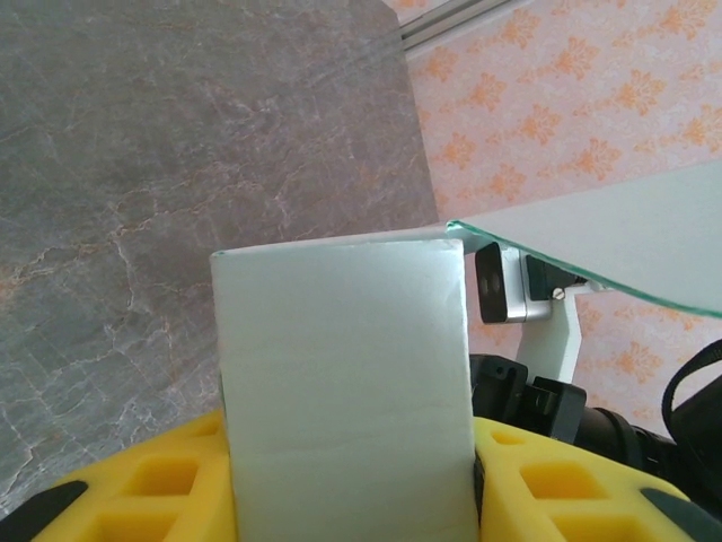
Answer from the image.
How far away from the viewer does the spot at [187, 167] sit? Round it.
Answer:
About 30 centimetres.
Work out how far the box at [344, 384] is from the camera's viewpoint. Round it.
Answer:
About 7 centimetres.
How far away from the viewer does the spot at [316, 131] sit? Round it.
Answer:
About 44 centimetres.
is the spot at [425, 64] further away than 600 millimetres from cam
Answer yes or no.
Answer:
Yes.
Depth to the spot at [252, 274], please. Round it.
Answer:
About 7 centimetres.
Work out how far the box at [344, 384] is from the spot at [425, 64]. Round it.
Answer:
About 75 centimetres.
